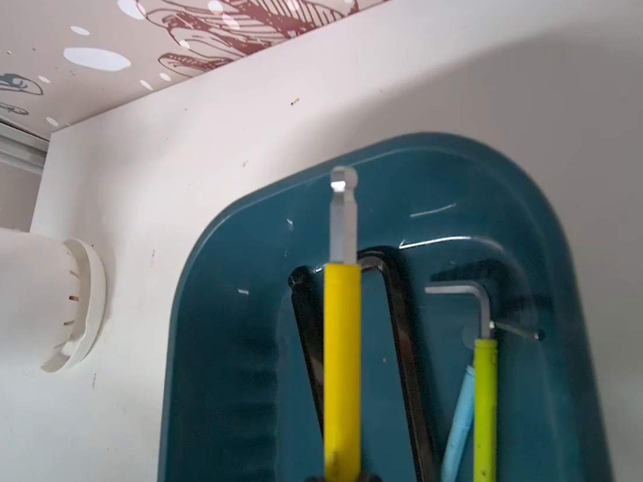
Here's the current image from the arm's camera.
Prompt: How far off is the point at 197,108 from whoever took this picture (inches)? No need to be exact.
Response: 13 in

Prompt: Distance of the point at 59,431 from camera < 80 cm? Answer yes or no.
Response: Yes

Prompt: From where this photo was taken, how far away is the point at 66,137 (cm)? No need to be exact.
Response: 49 cm

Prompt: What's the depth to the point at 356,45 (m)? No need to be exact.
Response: 0.25 m

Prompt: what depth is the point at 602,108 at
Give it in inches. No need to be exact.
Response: 6 in

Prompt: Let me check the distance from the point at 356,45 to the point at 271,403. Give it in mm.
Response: 204 mm

